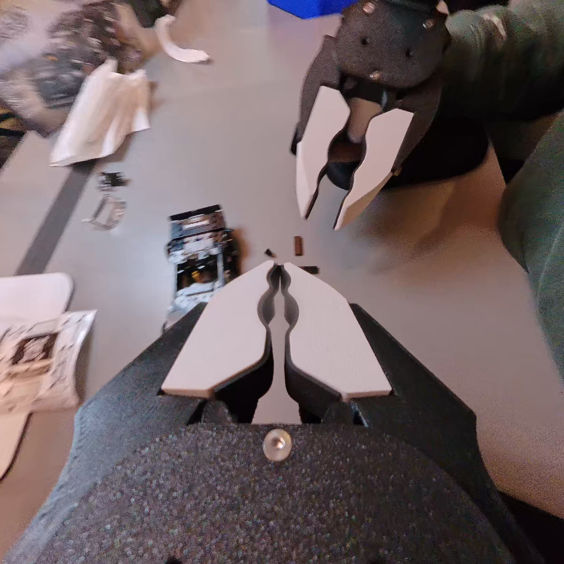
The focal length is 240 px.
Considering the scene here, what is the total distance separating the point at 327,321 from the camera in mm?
86

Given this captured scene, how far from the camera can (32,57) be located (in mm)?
368

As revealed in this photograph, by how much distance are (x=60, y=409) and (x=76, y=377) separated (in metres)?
0.031

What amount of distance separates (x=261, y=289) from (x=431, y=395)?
0.068 meters

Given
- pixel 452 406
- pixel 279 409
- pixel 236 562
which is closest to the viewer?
pixel 236 562

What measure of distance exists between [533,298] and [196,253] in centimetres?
32.5

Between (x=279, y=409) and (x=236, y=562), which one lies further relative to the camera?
(x=279, y=409)

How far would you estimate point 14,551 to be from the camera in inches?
1.54

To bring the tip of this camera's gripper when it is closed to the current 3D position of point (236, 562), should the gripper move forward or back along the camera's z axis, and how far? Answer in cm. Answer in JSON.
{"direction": "back", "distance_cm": 10.8}

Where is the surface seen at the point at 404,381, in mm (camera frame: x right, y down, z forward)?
(34, 28, 66)

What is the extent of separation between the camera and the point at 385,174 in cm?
17.3

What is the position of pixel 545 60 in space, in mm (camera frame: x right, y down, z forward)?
(275, -231, 247)

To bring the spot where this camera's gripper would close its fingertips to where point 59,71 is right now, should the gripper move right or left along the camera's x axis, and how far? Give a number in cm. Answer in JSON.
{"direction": "left", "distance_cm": 37.4}

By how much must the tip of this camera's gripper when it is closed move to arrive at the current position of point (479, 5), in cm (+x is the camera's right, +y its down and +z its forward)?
(41.7, -57.2, 35.4)

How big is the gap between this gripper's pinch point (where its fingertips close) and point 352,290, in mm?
125

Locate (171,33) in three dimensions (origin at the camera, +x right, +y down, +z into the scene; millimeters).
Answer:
(-247, -558, 531)

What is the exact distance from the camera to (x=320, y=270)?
0.843 ft

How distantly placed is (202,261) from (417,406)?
230mm

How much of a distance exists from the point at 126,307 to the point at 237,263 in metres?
0.139

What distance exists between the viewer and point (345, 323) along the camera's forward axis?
0.085 m

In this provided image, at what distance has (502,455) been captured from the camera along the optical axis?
178 mm

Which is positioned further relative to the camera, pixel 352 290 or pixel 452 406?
pixel 352 290

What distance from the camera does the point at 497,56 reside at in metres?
0.239

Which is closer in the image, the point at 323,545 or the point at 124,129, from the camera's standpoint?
the point at 323,545

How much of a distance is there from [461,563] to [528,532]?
0.205 metres

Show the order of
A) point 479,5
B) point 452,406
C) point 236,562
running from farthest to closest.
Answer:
point 479,5
point 452,406
point 236,562

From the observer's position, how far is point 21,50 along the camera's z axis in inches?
14.03
